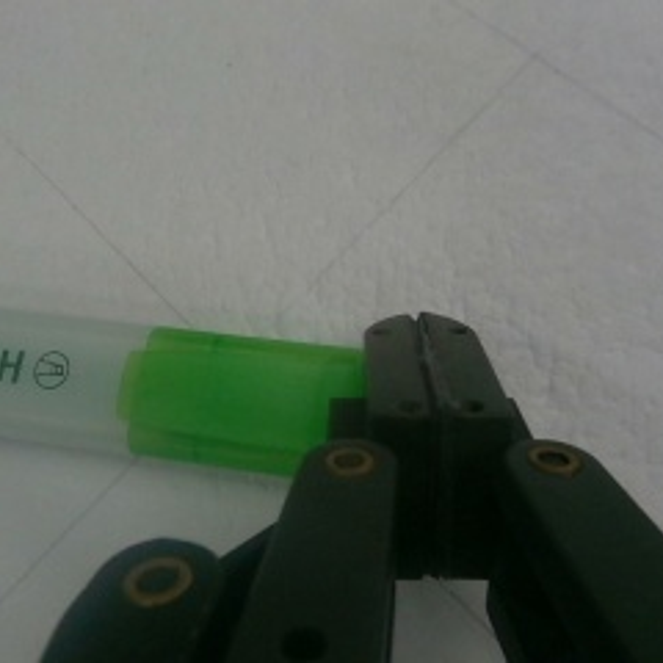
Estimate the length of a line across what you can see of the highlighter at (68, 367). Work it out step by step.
Actual span ≈ 2.4 cm
Edge pixels: (60, 442), (74, 319)
Span in pixels = √((74 − 60)² + (442 − 319)²) = 124 px
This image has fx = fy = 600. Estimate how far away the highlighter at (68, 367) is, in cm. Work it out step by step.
Distance = focal length × actual span / span in pixels = 600 × 2.4 / 124 = 11.6 cm
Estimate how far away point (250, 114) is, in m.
0.134
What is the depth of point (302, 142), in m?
0.131
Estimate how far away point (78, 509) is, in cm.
11.7
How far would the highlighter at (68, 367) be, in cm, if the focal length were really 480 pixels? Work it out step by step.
Distance = focal length × actual span / span in pixels = 480 × 2.4 / 124 = 9.3 cm
